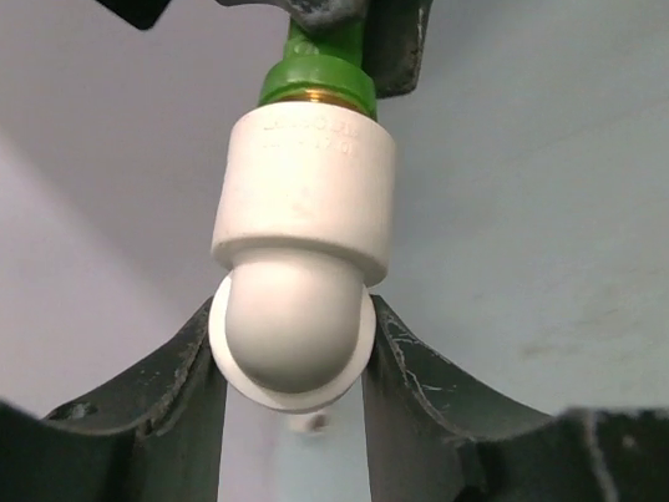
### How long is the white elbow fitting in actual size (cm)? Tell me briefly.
I'd say 6.3 cm.

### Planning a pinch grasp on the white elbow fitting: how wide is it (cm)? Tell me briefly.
About 3.6 cm, judging by the image.

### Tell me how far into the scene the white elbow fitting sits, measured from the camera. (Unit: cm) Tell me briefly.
Close to 10.1 cm.

